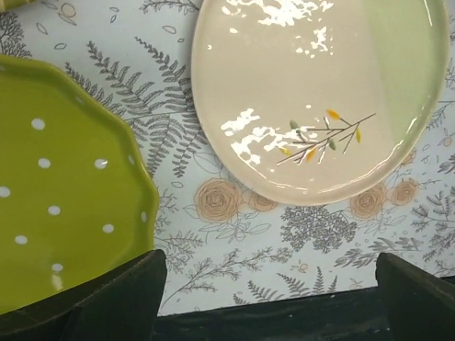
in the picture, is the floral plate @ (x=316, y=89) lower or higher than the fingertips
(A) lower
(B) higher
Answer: B
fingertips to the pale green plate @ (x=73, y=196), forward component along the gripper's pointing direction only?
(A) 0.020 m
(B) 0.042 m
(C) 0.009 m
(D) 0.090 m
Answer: D
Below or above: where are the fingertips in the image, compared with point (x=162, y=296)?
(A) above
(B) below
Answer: A
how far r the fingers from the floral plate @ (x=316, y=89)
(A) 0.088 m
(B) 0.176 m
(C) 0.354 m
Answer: B
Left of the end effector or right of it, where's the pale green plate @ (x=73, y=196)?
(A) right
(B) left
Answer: B
